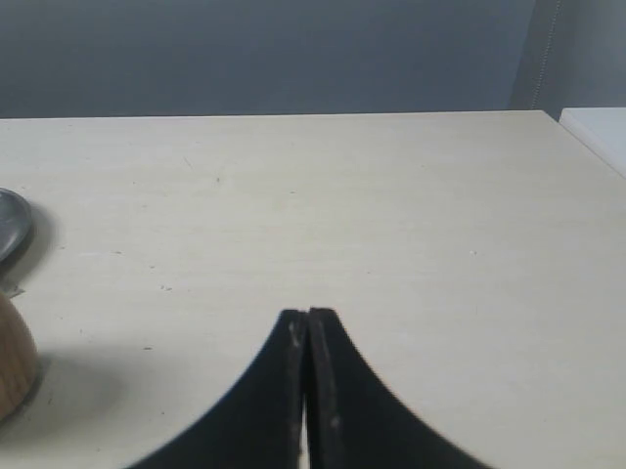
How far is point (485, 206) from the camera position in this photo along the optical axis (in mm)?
483

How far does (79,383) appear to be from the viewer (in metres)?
0.311

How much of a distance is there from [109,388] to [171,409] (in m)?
0.046

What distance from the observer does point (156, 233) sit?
444 mm

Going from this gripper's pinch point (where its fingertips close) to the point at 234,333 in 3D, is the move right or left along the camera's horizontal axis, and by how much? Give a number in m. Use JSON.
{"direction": "left", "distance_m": 0.055}

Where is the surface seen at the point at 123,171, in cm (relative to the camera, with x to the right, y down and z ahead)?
(-21.0, -4.9, 54.2)

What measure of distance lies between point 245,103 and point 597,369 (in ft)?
2.471

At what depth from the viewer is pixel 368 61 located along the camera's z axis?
2.893 ft

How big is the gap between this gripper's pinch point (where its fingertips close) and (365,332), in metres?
0.234

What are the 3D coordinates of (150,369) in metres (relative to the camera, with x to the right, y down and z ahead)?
(-0.106, 0.102, 0.320)

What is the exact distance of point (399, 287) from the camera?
15.15 inches

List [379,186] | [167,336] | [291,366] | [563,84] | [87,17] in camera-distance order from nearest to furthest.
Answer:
[291,366], [167,336], [379,186], [87,17], [563,84]

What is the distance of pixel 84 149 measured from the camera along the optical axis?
0.589m

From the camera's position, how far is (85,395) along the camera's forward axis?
0.997 feet

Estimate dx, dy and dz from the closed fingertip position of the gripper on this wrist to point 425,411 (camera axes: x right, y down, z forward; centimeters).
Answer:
(7.0, 8.8, 17.4)

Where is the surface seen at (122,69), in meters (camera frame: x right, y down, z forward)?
(-0.345, -0.266, 0.888)

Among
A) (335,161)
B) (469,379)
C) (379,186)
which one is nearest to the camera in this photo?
(469,379)

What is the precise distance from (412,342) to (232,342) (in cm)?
12.6

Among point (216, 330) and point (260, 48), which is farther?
point (260, 48)

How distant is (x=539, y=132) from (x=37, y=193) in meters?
0.594

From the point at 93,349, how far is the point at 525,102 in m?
0.896

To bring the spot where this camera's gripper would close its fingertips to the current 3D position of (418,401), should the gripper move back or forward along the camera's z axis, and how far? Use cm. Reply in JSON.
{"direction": "forward", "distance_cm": 18.0}

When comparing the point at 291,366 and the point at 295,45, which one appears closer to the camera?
the point at 291,366

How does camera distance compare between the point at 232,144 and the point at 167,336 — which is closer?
the point at 167,336

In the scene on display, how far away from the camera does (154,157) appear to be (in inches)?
22.37

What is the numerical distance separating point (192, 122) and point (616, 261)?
0.511m

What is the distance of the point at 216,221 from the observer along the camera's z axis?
0.460 m
